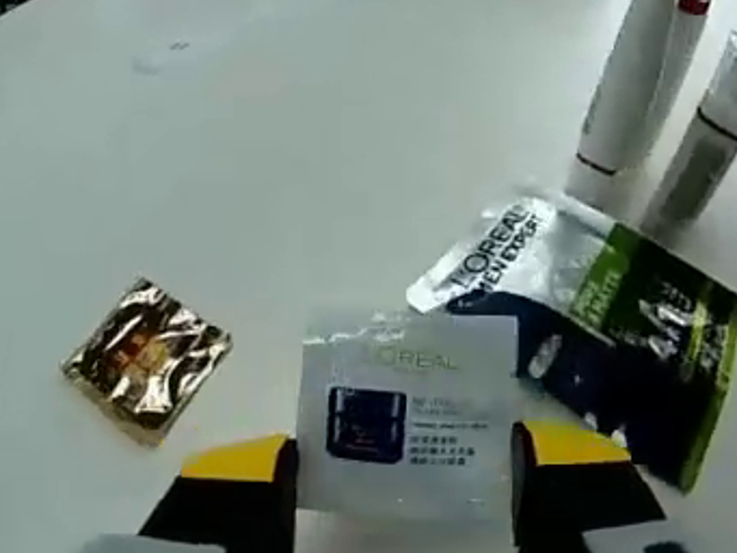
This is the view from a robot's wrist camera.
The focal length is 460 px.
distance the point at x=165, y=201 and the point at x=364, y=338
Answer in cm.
17.5cm

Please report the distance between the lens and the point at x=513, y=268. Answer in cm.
21.0cm

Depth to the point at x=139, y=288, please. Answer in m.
0.209m

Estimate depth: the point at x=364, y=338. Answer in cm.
12.7cm

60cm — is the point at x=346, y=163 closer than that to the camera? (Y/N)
Y

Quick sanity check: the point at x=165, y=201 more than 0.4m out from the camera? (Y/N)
N

